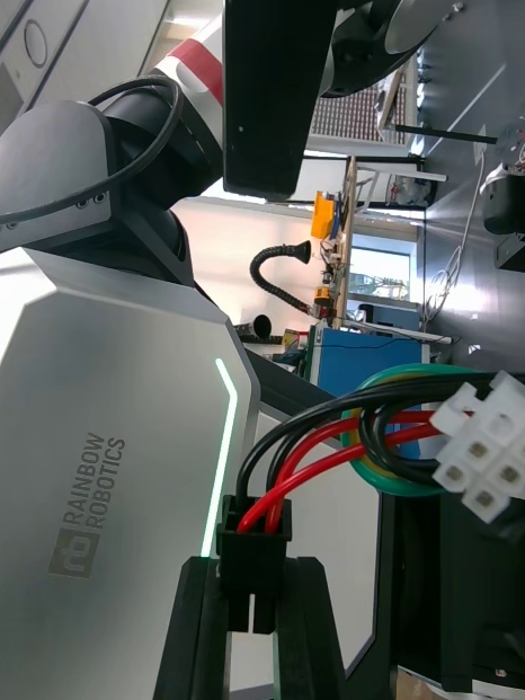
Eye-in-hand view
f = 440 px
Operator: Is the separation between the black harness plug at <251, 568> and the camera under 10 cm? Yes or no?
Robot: Yes.
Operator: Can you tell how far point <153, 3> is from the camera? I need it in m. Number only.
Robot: 3.923
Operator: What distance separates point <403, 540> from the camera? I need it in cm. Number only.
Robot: 29.7
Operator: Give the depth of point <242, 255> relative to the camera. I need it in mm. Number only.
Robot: 3787
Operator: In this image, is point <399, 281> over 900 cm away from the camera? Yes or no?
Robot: No.
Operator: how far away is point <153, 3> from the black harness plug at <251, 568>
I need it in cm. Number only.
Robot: 503.9
